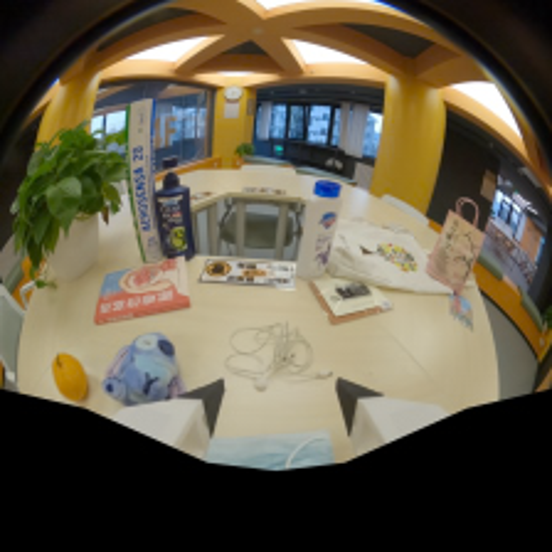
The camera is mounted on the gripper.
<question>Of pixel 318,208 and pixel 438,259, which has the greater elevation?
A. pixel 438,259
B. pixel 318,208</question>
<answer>B.</answer>
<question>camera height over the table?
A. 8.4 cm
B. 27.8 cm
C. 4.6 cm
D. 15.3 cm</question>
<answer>B.</answer>
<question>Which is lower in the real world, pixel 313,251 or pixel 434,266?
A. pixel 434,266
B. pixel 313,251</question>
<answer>A.</answer>
